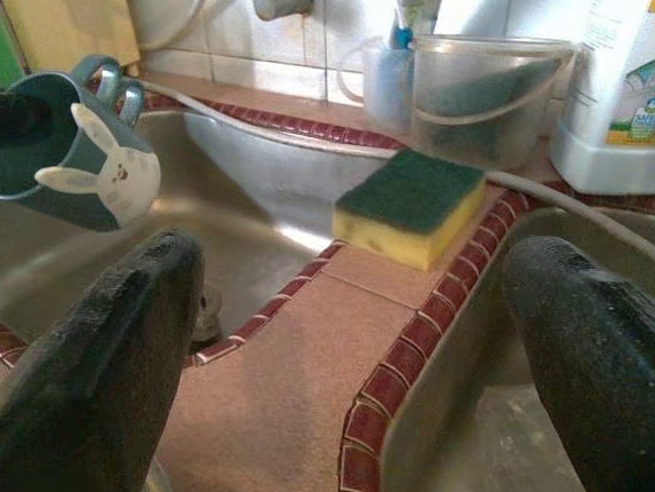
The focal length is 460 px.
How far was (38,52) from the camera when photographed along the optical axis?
0.52 metres

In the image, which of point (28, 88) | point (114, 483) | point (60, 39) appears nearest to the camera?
point (114, 483)

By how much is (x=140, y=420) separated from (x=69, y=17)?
2.047ft

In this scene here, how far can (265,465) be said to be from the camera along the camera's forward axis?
0.575 feet

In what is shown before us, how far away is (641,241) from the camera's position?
1.022ft

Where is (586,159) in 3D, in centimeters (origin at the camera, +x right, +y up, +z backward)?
(17.8, 5.9, -31.6)

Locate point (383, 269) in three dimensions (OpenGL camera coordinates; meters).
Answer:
(0.032, -0.013, -0.268)

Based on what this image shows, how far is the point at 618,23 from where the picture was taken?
10.78 inches

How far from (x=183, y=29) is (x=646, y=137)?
0.55 m

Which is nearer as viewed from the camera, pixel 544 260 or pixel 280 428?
pixel 544 260

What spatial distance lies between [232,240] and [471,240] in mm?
355

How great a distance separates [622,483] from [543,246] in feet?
0.13

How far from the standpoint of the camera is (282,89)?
56.1 cm

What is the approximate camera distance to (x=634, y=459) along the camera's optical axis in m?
0.06

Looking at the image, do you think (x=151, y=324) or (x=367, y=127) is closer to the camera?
(x=151, y=324)

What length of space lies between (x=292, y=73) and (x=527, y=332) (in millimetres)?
511

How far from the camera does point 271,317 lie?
24.2 centimetres

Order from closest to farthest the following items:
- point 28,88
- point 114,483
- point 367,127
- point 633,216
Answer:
point 114,483, point 28,88, point 633,216, point 367,127

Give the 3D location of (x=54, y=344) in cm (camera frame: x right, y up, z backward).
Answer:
(-3.6, -1.3, -6.0)

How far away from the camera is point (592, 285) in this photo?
73 millimetres

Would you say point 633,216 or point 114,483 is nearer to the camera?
point 114,483

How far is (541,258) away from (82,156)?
255mm

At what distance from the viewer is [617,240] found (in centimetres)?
32.2
